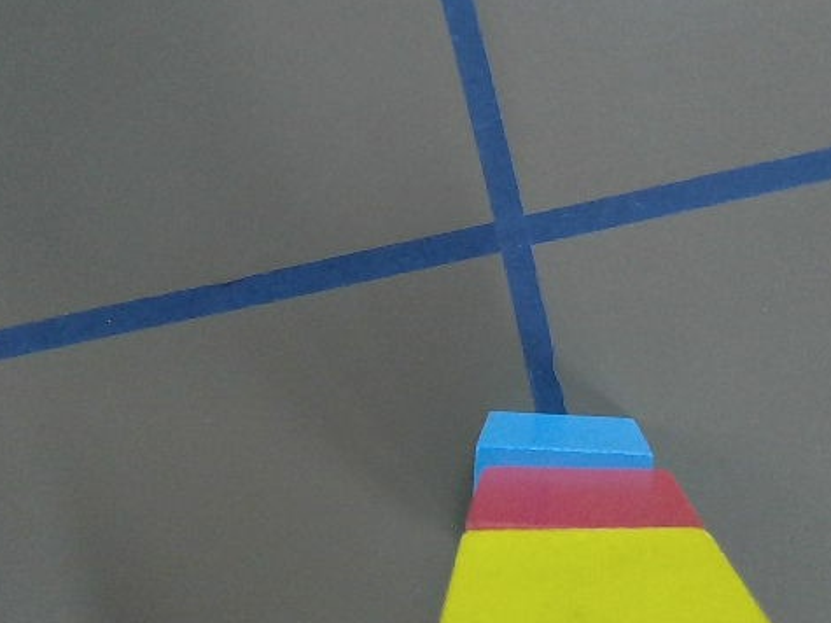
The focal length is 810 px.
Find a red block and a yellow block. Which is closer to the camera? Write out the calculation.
Red block: pixel (513, 497), depth ≈ 18.7 cm
Yellow block: pixel (560, 618), depth ≈ 13.0 cm
Comparison: 13.0 < 18.7
Closer: yellow block
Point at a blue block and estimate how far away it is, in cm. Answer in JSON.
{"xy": [525, 440], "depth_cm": 22.9}
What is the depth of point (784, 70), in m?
0.262
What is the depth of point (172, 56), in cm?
26.6
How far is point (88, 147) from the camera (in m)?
0.268
